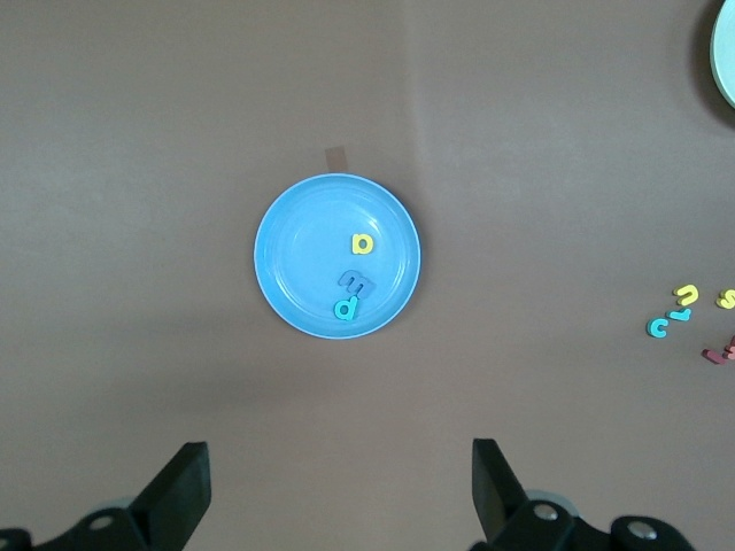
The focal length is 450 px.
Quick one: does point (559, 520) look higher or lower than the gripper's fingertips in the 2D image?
Lower
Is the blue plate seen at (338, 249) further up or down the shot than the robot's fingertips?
Up
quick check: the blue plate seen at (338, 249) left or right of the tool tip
Left
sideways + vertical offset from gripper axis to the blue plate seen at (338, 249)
Left 0.031 meters, then up 0.066 meters
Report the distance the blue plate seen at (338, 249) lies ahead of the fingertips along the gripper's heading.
0.389 meters
